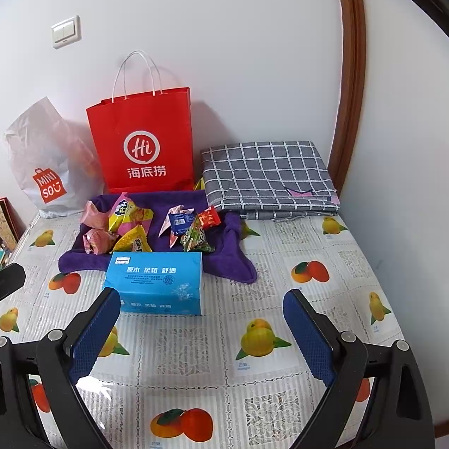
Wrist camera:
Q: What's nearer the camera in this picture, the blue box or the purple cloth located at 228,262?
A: blue box
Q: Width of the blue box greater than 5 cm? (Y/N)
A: Y
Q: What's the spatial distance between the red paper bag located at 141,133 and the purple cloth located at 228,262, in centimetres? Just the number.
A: 32.5
